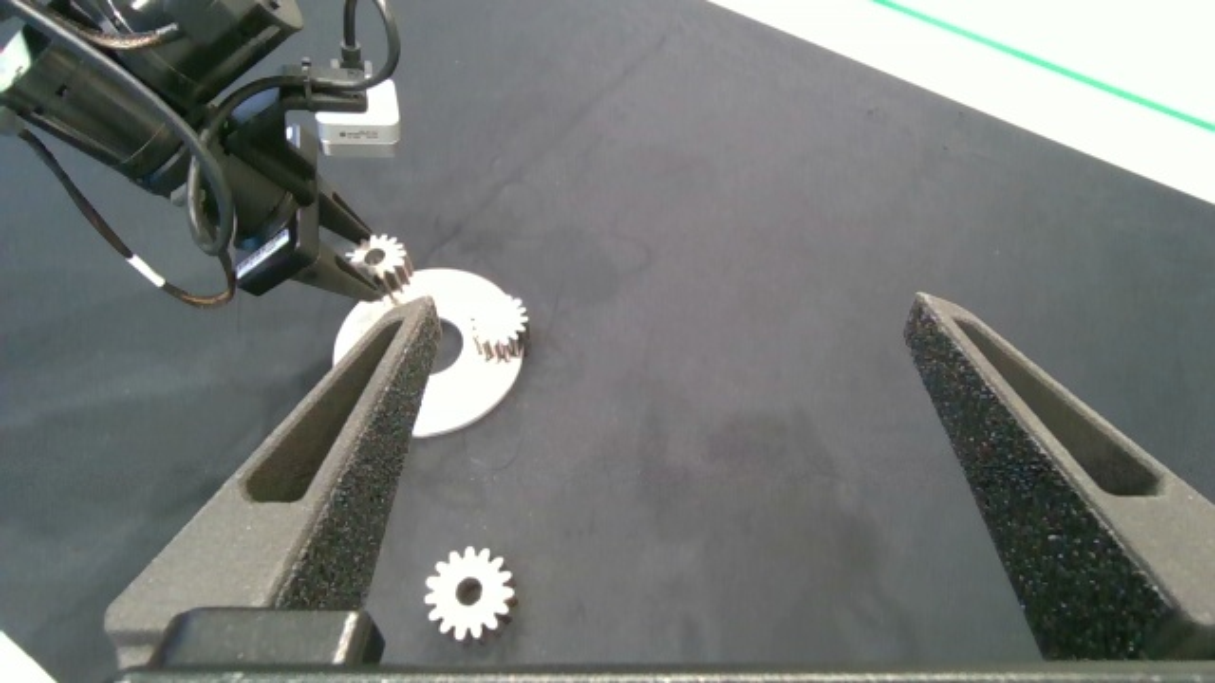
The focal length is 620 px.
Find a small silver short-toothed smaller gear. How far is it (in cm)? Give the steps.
Position in the image: (469, 596)
Opposite edges: (465, 549), (474, 638)
Size in pixels = sqrt((474 - 465)^2 + (638 - 549)^2) = 89 px
True size ≈ 5.0 cm
Distance from the camera = focal length * true size / size in pixels = 620 * 5.0 / 89 = 34.8 cm
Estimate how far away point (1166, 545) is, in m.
0.070
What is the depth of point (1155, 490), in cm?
7.8
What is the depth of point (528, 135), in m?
0.578
